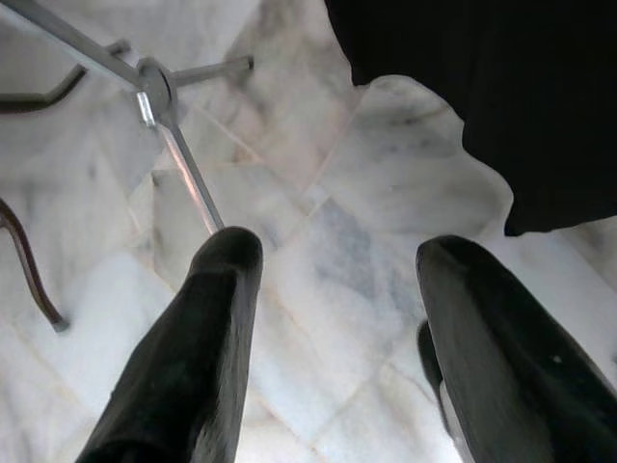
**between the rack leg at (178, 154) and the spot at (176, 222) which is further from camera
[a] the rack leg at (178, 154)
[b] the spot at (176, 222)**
[b] the spot at (176, 222)

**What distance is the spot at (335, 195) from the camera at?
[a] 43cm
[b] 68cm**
[b] 68cm

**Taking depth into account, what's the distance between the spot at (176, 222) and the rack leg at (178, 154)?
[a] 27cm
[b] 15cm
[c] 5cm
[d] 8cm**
[a] 27cm

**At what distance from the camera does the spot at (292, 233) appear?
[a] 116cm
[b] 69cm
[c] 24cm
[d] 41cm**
[b] 69cm

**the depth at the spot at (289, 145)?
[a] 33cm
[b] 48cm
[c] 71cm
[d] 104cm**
[c] 71cm

